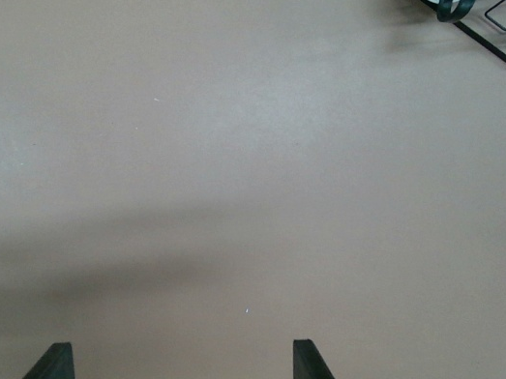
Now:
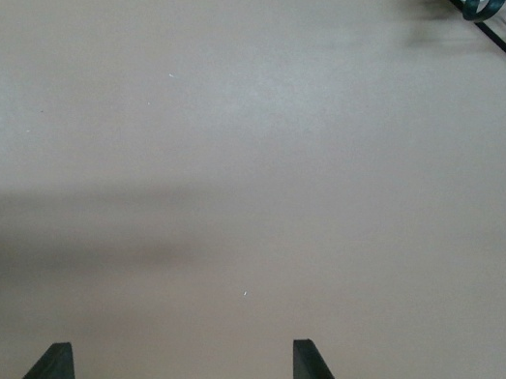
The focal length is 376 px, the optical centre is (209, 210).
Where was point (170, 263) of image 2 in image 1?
[170, 285]
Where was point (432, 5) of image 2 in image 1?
[409, 9]
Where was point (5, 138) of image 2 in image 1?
[0, 173]
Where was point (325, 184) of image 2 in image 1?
[319, 194]
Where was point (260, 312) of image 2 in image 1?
[264, 329]
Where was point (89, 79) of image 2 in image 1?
[77, 110]
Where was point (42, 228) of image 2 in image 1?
[41, 258]
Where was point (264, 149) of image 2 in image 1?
[254, 164]
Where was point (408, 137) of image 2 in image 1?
[399, 141]
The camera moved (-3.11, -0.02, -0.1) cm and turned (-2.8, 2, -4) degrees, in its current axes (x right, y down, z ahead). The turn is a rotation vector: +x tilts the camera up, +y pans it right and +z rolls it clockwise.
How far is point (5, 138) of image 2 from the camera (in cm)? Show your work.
In image 1: (0, 173)
Lens distortion: small
With the camera's turn undone = (0, 173) rotated by (2.8, -2, 4) degrees = (-15, 138)
Disparity in x = -15 - 5 = -20 px
Pixels from centre = -15 - 209 = -224 px
Depth = (focal length × move right - pixels from centre × move ahead) / disparity = (376 × (-3.11) - (-224) × (-0.1)) / (-20) = (-1169.36 - 22.4) / (-20) = -1191.76 / (-20) = 59.6 cm
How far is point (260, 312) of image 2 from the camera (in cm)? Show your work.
In image 1: (264, 329)
Lens distortion: small
With the camera's turn undone = (264, 329) rotated by (2.8, -2, 4) degrees = (242, 312)
Disparity in x = 242 - 260 = -18 px
Pixels from centre = 242 - 209 = 33 px
Depth = (focal length × move right - pixels from centre × move ahead) / disparity = (376 × (-3.11) - 33 × (-0.1)) / (-18) = (-1169.36 - (-3.3)) / (-18) = -1166.06 / (-18) = 64.8 cm
